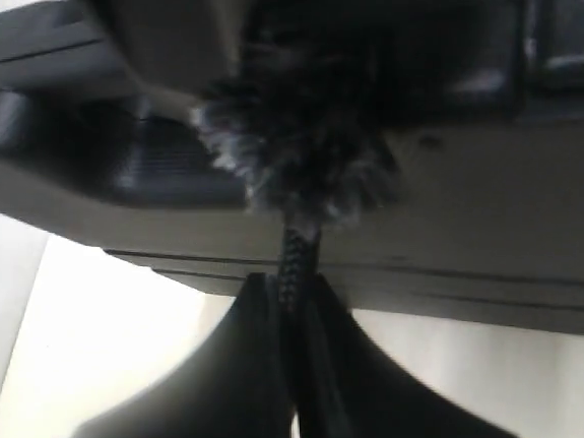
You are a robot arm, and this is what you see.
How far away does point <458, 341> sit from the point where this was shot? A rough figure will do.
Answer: About 11 inches from the camera.
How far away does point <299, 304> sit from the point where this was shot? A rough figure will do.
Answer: About 4 inches from the camera.
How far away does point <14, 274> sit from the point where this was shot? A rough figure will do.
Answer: About 18 inches from the camera.
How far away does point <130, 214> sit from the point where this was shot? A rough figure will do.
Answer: About 7 inches from the camera.
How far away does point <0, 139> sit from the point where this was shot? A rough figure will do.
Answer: About 5 inches from the camera.
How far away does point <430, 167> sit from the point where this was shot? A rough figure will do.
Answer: About 4 inches from the camera.
